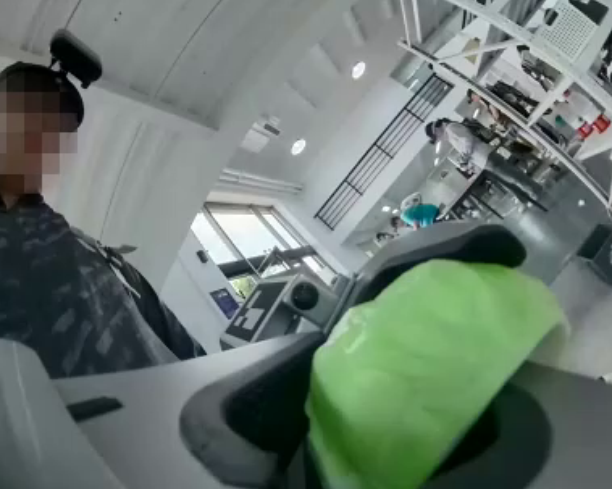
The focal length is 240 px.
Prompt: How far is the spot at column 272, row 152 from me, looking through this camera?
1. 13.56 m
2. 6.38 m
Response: 2.

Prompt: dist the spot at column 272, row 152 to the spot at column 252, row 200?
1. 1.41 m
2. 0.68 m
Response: 1.

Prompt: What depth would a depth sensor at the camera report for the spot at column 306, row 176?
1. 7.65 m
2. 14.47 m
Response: 1.

